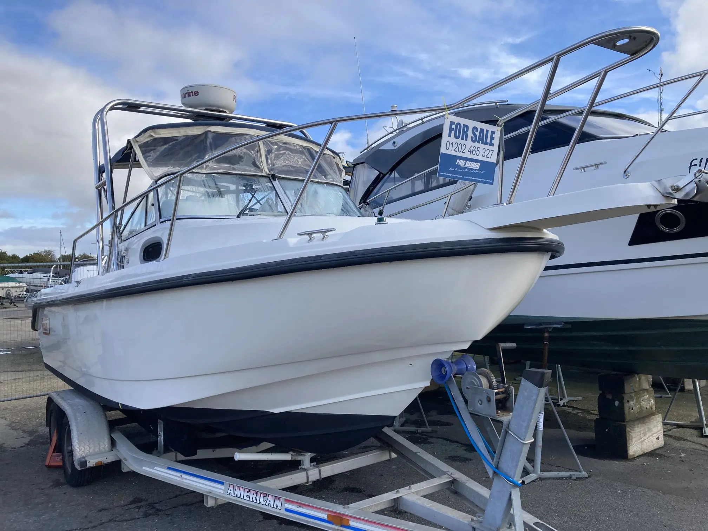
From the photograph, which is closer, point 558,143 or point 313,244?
point 313,244

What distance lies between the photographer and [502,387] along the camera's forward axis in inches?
98.5

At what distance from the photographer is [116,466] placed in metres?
4.19

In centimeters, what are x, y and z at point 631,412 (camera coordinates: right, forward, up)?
(216, 414, -115)

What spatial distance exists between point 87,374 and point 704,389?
6.86 m

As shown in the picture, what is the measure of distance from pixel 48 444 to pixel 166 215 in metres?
2.73

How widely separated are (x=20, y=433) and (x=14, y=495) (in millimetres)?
1838

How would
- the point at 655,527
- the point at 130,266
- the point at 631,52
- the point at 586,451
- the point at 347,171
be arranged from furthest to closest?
the point at 347,171
the point at 586,451
the point at 130,266
the point at 655,527
the point at 631,52

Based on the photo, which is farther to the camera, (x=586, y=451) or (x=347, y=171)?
(x=347, y=171)

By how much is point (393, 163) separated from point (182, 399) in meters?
4.03

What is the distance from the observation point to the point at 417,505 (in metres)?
2.52

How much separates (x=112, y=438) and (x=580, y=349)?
3540 mm

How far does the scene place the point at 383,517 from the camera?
2.38m

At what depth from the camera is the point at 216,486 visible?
2.75 m

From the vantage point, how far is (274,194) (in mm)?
3645

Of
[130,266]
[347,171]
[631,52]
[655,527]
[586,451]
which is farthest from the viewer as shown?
[347,171]

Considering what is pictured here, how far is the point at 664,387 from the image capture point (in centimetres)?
607

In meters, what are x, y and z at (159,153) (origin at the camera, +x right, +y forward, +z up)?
(-1.39, 3.80, 0.80)

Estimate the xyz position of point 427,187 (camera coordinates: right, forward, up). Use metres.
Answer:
(0.79, 5.70, 0.84)

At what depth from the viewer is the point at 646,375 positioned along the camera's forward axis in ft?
14.6

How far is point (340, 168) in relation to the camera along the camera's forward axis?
4520mm

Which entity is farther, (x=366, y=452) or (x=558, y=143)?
(x=558, y=143)

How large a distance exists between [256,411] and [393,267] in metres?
1.13
